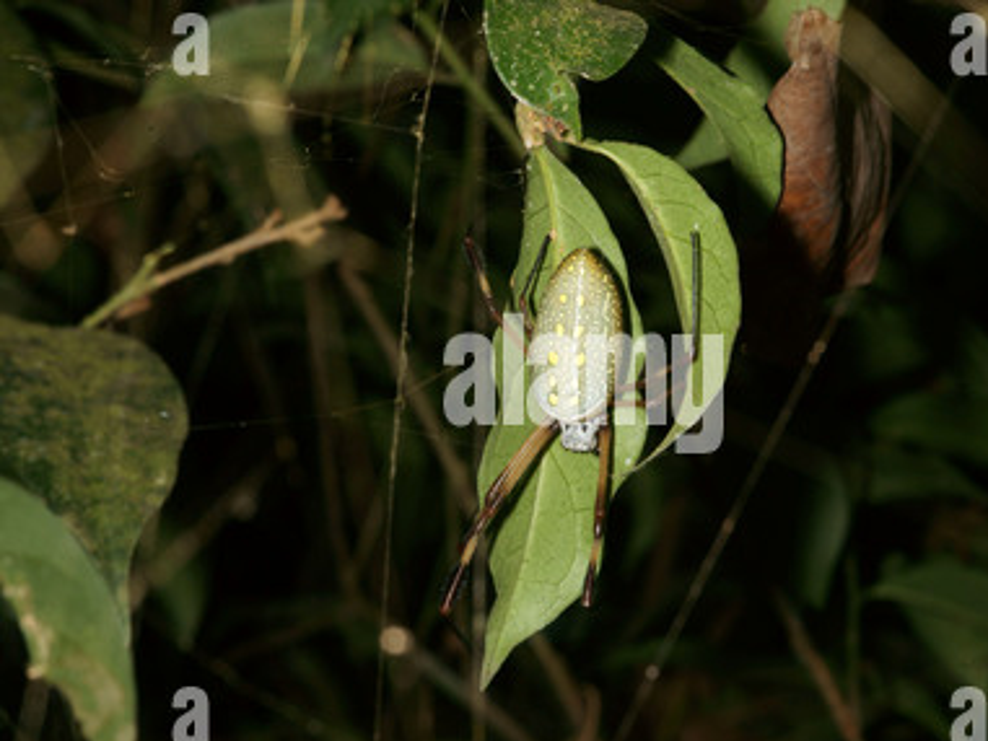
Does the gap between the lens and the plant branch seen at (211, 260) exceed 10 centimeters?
Yep.
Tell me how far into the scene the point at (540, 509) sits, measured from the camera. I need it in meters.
Maybe 0.136 meters.
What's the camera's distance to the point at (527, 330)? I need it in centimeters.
The depth is 14.5 centimeters.
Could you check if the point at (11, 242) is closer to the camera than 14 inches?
Yep.
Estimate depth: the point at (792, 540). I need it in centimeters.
Estimated at 23.6 centimeters.
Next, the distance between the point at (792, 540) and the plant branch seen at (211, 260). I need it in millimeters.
I get 105 millimeters.
